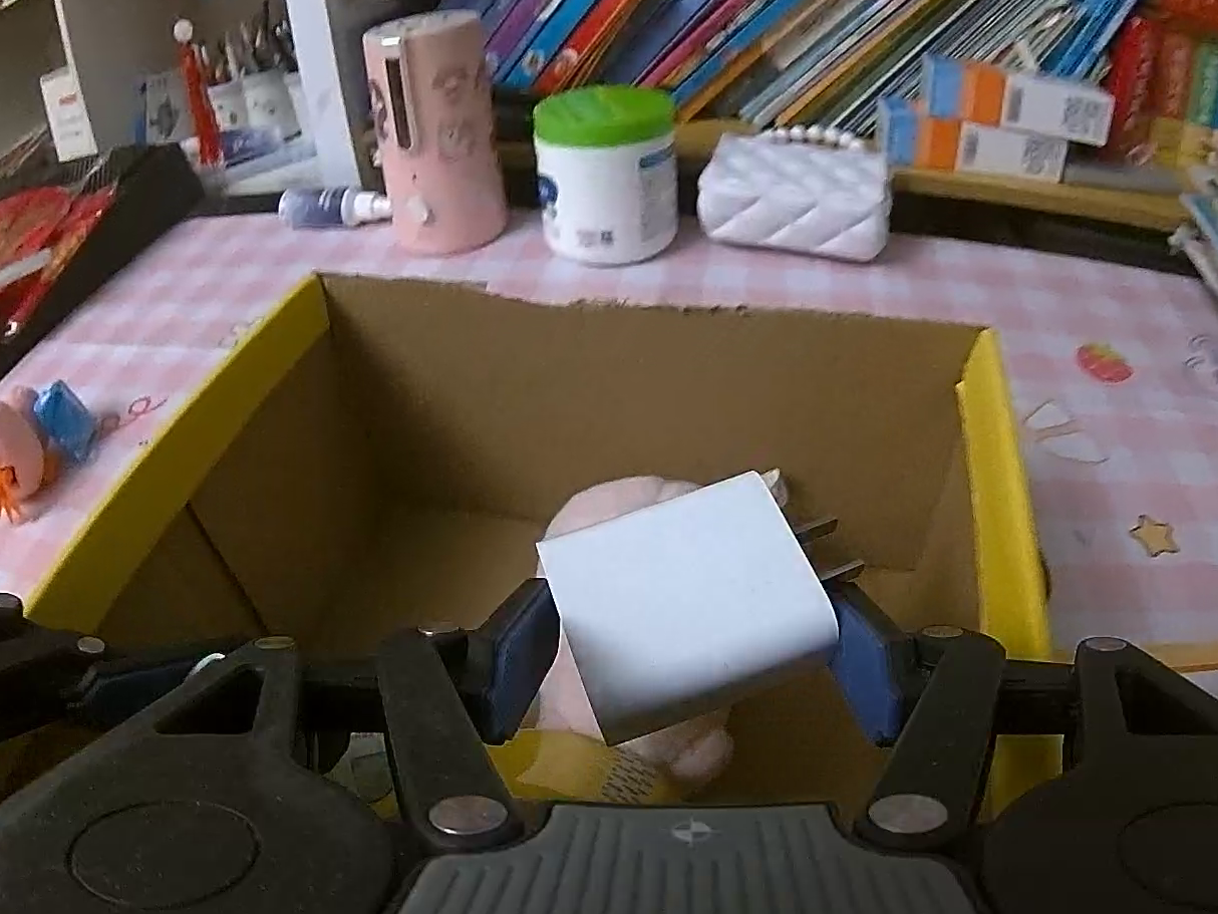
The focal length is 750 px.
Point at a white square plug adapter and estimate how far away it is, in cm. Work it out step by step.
Pixel: (694, 616)
Edges: (569, 647), (809, 561)
Size in the image = sqrt((809 - 569)^2 + (647 - 561)^2) = 255 px
Actual size: about 4.4 cm
Distance = focal length * actual size / size in the image = 750 * 4.4 / 255 = 12.9 cm
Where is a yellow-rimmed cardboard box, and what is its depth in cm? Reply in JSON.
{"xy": [1000, 455], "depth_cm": 17.9}
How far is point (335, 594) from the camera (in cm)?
28.2
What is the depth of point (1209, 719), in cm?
6.5
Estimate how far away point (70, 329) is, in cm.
46.2
